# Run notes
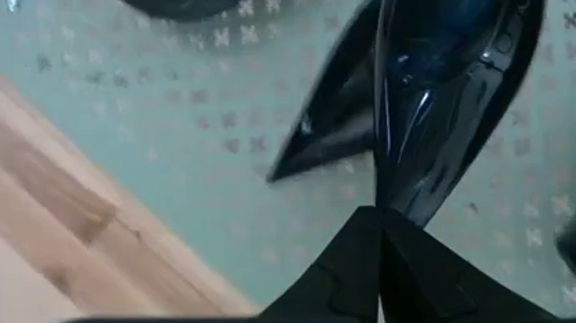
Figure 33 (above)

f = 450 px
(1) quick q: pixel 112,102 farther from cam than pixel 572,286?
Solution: Yes.
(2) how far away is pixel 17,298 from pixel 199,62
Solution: I'd say 24.2 cm.
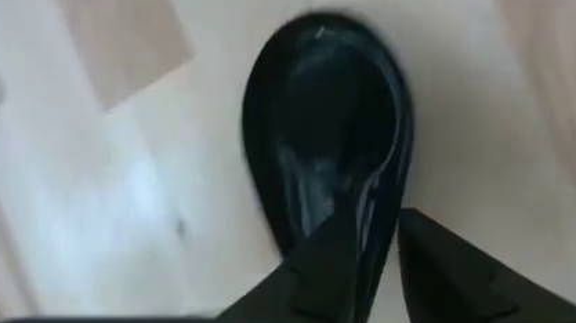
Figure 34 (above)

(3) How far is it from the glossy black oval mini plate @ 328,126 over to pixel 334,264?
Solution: Close to 5.2 cm.
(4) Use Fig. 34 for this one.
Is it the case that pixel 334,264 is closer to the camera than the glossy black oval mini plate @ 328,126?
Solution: Yes.
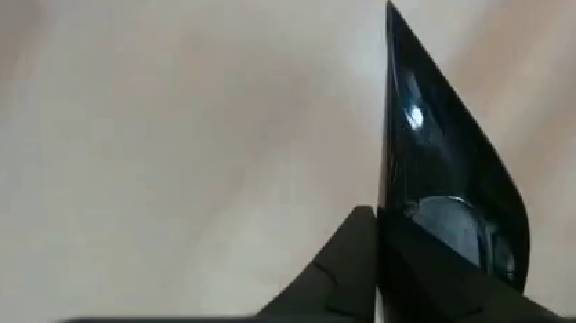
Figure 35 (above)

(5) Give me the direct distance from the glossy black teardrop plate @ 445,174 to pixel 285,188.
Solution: ~9.1 cm
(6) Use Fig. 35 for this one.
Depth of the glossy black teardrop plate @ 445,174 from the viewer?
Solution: Looks like 10.0 cm.
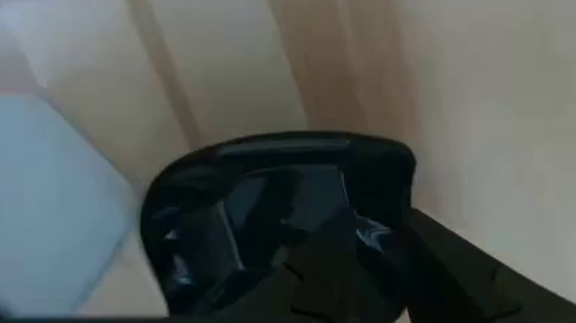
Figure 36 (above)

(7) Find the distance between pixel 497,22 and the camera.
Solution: 12.2 cm or so.
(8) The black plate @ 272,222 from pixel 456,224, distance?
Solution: Looks like 6.6 cm.
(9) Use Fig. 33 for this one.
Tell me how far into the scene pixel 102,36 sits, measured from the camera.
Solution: It's 36.5 cm away.
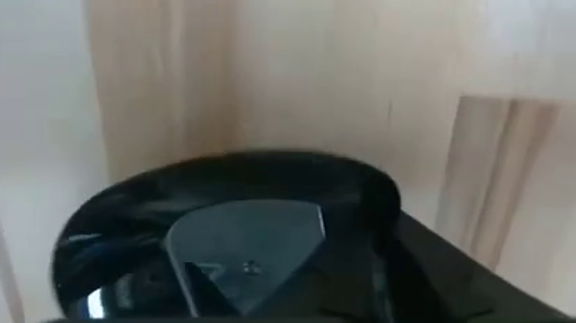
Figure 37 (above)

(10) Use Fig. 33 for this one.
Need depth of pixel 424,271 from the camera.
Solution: Estimated at 7.1 cm.
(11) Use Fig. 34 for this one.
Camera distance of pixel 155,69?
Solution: Approximately 15.3 cm.
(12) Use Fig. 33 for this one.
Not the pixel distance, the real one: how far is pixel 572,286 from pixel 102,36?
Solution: Roughly 38.8 cm in a straight line.
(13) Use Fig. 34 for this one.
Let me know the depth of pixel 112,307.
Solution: Approximately 18.2 cm.
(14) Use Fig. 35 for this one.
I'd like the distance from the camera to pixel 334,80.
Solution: Around 17.5 cm.
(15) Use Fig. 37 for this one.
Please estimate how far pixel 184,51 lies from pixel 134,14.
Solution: I'd say 1.4 cm.
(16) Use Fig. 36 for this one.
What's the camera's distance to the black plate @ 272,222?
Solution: It's 13.5 cm away.
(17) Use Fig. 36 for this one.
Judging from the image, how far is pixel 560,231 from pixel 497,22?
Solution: My estimate is 7.5 cm.
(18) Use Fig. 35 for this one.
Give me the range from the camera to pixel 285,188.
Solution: Maybe 18.3 cm.
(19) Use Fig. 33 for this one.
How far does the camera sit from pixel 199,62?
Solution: Looks like 34.4 cm.
